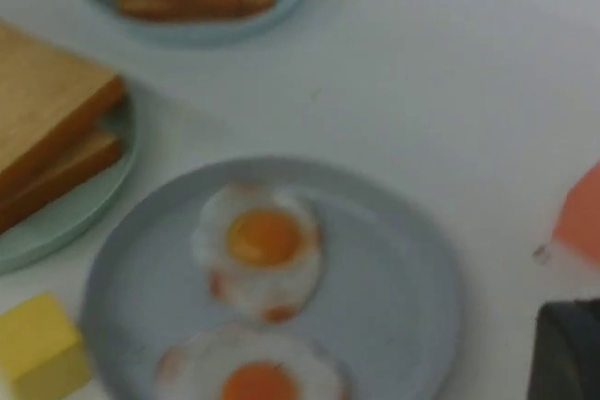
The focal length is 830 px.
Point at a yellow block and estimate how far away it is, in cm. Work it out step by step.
Pixel: (32, 337)
Edges: (13, 309), (63, 397)
Apparent span = sqrt((63 - 13)**2 + (397 - 309)**2) = 101 px
Actual span ~ 4.7 cm
Depth = focal length * actual span / apparent span = 830 * 4.7 / 101 = 38.6 cm
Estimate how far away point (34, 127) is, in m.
0.456
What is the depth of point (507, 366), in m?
0.407
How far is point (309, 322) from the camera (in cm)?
42.1
